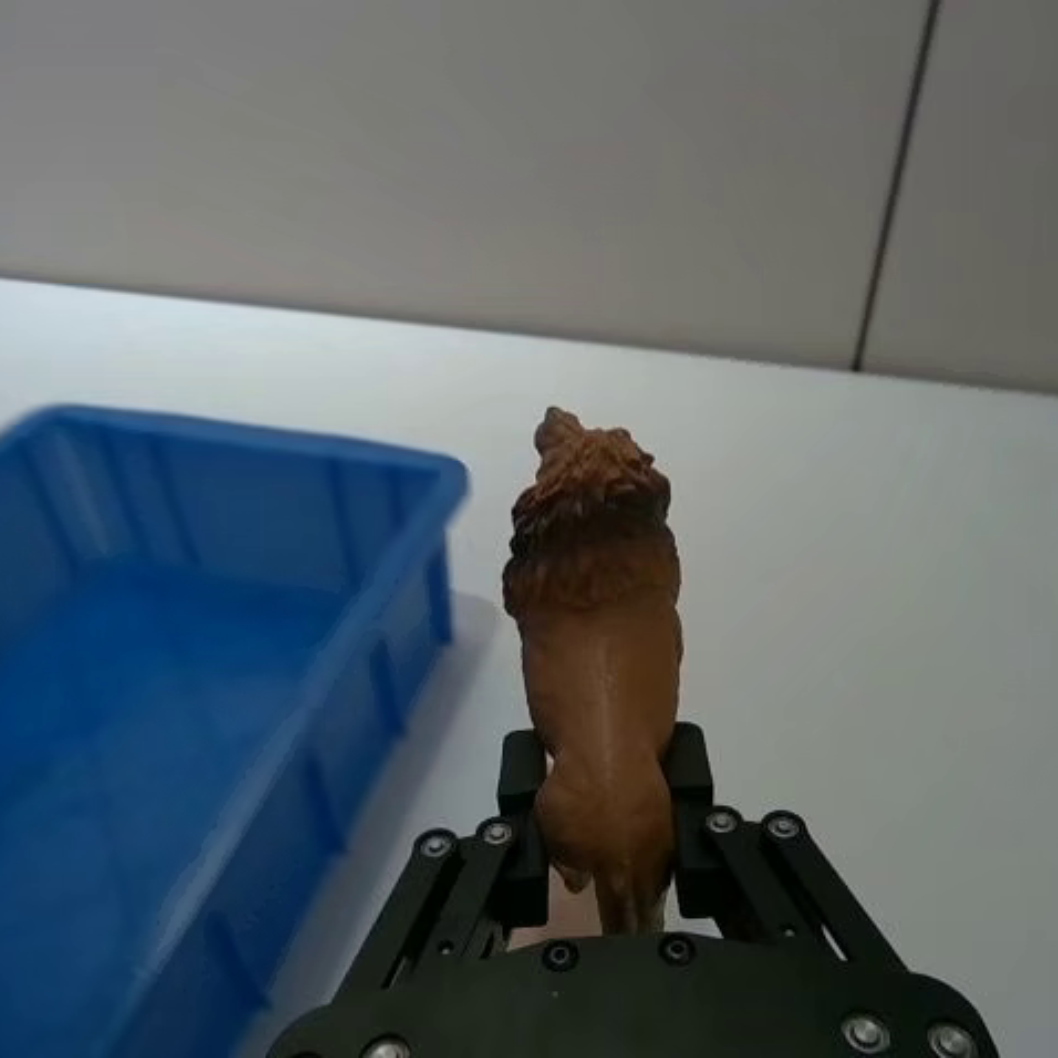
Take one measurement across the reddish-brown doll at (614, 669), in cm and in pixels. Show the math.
Physical size ≈ 2.9 cm
Opposite edges: (523, 672), (680, 667)
Size in pixels = √((680 − 523)² + (672 − 667)²) = 157 px
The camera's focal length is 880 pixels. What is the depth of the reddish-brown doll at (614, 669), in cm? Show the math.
Distance = focal length × physical size / size in pixels = 880 × 2.9 / 157 = 16.3 cm
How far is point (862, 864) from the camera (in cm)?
27.3
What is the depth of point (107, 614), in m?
0.35
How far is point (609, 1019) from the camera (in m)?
0.10
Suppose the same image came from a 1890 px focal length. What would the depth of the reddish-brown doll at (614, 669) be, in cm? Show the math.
Distance = focal length × physical size / size in pixels = 1890 × 2.9 / 157 = 34.9 cm
